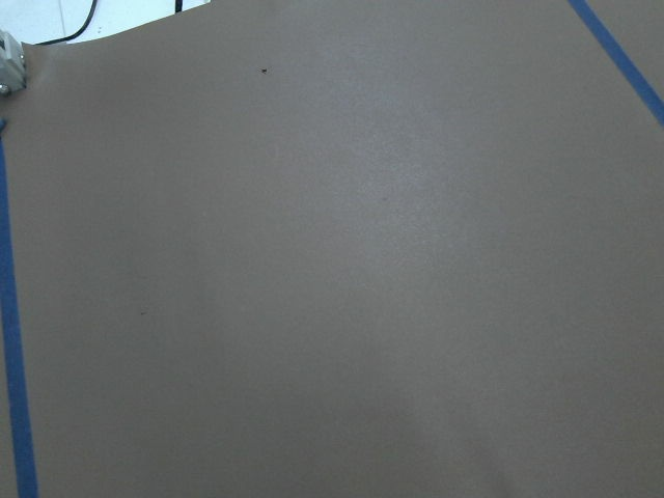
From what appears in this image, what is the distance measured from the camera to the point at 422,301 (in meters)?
0.258

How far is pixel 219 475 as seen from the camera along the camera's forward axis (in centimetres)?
23.3

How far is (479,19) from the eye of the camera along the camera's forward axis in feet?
1.081

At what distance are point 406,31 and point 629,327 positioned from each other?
23.2 cm

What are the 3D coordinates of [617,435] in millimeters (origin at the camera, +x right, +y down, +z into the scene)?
(134, 89, 225)

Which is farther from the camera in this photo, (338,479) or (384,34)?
(384,34)

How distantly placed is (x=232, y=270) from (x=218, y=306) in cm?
2.2

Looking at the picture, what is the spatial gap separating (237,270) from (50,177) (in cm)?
14.4

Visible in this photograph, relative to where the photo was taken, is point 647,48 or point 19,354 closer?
point 19,354

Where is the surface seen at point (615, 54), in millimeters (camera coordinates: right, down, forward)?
(183, -125, 309)

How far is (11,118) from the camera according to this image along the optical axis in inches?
13.00

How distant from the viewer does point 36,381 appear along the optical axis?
0.258 metres

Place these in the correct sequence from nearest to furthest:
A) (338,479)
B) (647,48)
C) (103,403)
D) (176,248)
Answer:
1. (338,479)
2. (103,403)
3. (176,248)
4. (647,48)

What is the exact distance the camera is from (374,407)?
9.42 inches

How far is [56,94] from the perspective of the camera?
0.335m

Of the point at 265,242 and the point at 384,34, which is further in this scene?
the point at 384,34

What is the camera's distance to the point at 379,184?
288 millimetres

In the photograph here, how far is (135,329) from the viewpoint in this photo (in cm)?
26.5

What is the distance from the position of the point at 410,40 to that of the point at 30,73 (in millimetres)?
271

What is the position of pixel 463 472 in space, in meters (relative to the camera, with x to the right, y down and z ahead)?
(0.061, 0.106, 0.225)

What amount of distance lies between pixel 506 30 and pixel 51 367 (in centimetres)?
35.0

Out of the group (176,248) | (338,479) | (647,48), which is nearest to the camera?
(338,479)
